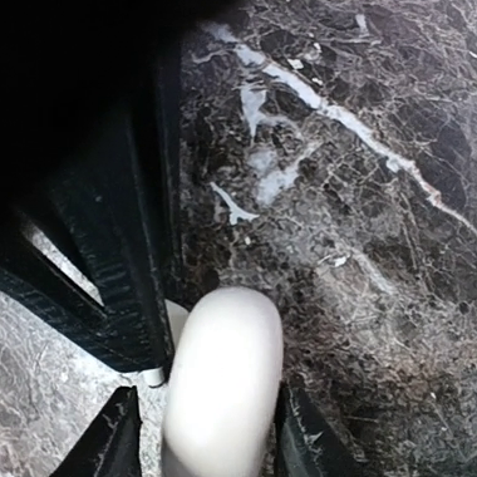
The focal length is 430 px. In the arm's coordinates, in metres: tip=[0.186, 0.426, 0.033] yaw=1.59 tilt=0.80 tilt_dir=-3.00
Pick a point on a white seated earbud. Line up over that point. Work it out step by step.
White seated earbud: at (227, 359)
Spot straight below the gripper: (208, 406)
Offset right in the picture ≈ 0.006 m
Offset up in the picture ≈ 0.012 m
Picture right, in the arm's axes = (cos(yaw), sin(yaw)) = (cos(1.59), sin(1.59)) = (-0.019, 1.000)
Picture up, in the arm's axes = (-sin(yaw), cos(yaw)) = (-1.000, -0.019)
Move = offset right · picture right + offset up · picture up = 0.006 · (-0.019, 1.000) + 0.012 · (-1.000, -0.019) = (-0.012, 0.006) m
New position = tip + move = (0.186, 0.426) + (-0.012, 0.006) = (0.174, 0.432) m
Distance to move = √((-0.012)² + 0.006²) = 0.013 m
Already lined up (within 0.02 m)? 0.013 < 0.02, so yes
